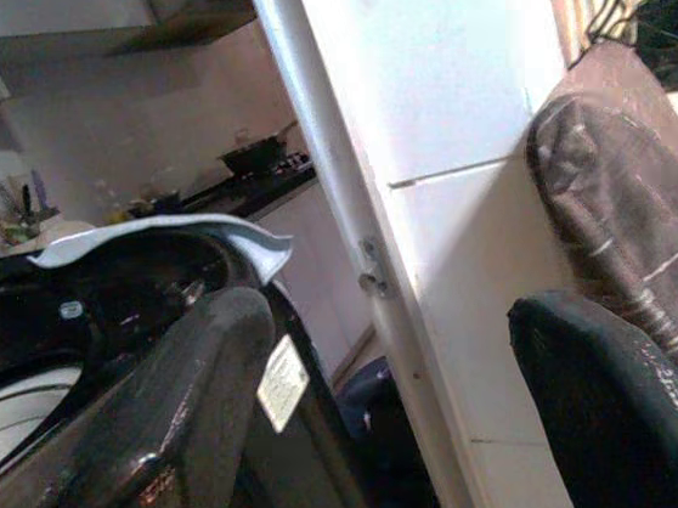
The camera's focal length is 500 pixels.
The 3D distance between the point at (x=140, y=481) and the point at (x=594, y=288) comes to 235 mm.
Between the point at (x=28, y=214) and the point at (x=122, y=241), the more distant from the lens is the point at (x=28, y=214).
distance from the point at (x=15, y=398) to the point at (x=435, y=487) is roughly 501 mm
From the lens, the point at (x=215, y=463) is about 73 mm away.
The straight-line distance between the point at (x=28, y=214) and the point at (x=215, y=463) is 1313 mm.
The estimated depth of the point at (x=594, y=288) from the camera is 239 mm.
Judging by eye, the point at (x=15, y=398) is 587 mm from the camera.
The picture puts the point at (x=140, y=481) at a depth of 57 mm.
